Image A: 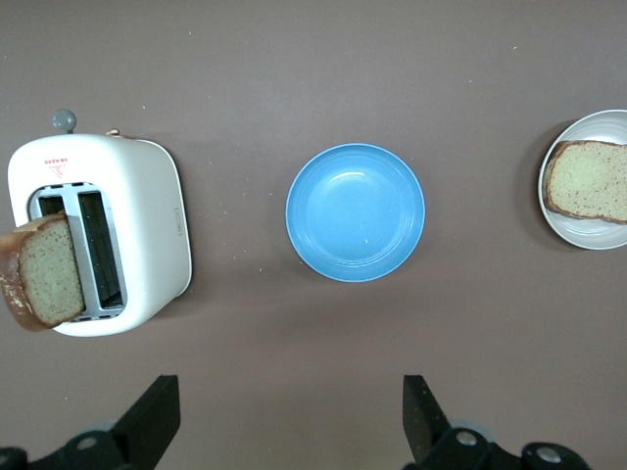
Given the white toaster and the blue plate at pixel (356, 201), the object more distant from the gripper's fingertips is the blue plate.
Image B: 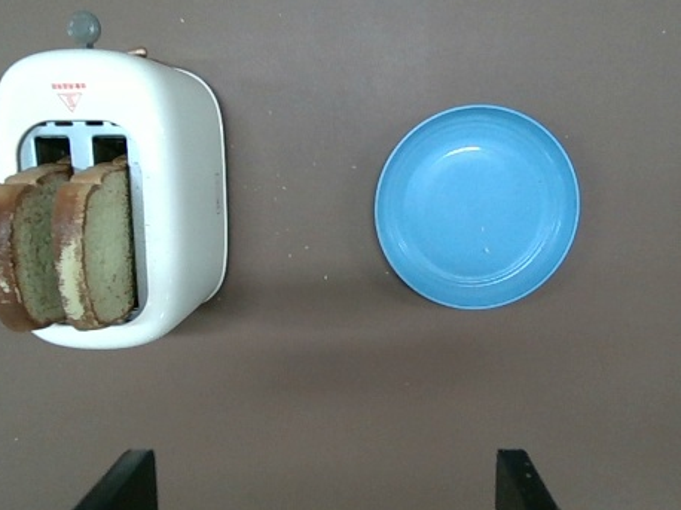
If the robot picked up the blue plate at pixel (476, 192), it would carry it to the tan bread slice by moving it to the left in the frame.
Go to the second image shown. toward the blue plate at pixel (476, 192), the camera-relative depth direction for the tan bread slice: farther
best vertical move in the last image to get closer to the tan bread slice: up
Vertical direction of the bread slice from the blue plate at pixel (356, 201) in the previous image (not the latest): down
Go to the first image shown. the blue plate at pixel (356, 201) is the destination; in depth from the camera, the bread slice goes farther
